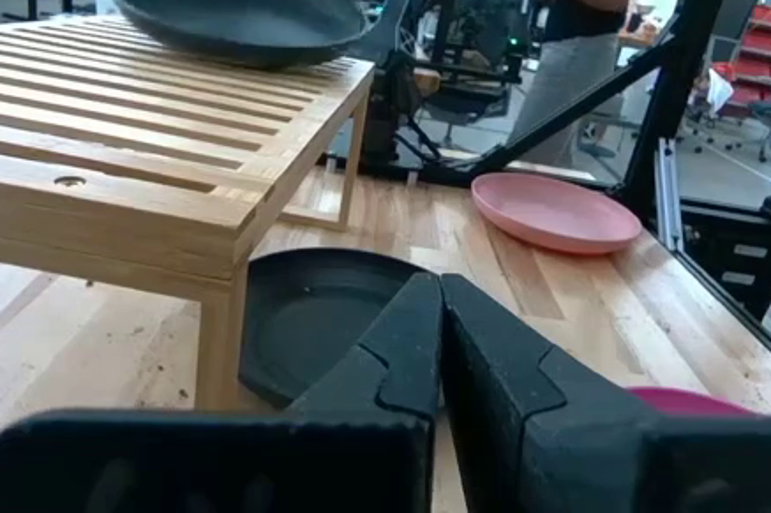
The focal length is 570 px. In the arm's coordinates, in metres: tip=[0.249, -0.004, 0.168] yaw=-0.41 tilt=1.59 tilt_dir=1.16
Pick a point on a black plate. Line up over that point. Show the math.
Black plate: pixel (249, 20)
Going straight down, the gripper lands: below the image
Gap right in the image ≈ -0.141 m
Gap up in the image ≈ 0.427 m
Image right, in the arm's axes = (cos(yaw), sin(yaw)) = (cos(-0.41), sin(-0.41)) = (0.917, -0.399)
Image up, in the arm's axes = (-sin(yaw), cos(yaw)) = (0.399, 0.917)
Move = gap right × image right + gap up × image up = -0.141 × (0.917, -0.399) + 0.427 × (0.399, 0.917) = (0.041, 0.448) m
Target = tip + move = (0.249, -0.004) + (0.041, 0.448) = (0.290, 0.444) m
Length of the move = √(0.041² + 0.448²) = 0.450 m
Lined up before the move (within 0.02 m)? 0.450 ≥ 0.02, so no
